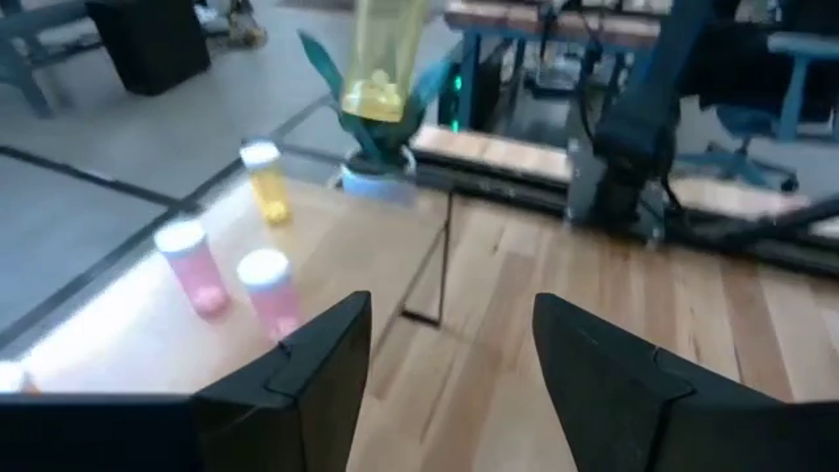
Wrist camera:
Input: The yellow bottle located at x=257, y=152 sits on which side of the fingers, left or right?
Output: Left, that's it.
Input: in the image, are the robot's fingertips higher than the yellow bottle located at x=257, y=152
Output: No.
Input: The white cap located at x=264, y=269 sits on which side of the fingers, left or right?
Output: Left, that's it.
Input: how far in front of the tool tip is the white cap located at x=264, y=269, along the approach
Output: 11.6 cm along the approach axis.
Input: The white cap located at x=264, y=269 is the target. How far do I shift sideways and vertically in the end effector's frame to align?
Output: Move the gripper 9.7 cm left and 3.9 cm down.
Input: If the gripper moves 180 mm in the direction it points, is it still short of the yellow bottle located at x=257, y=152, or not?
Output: Yes.
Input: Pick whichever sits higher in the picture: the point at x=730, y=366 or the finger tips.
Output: The finger tips are higher in the picture.
